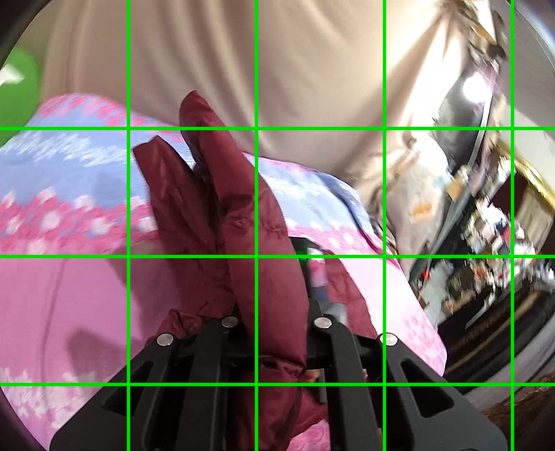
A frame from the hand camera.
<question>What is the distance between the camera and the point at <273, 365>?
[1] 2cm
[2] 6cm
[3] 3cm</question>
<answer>[2]</answer>
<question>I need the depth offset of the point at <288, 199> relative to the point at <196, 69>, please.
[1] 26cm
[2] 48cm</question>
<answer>[1]</answer>
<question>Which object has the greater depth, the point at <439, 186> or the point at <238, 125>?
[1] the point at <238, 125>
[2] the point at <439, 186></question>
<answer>[2]</answer>
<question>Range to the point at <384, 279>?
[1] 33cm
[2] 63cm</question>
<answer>[2]</answer>
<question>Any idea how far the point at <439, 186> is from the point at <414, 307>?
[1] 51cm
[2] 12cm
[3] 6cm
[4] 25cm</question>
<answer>[1]</answer>
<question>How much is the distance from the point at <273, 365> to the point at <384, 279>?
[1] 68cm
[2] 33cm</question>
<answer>[1]</answer>
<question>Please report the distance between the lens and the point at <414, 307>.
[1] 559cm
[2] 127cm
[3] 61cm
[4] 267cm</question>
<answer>[3]</answer>
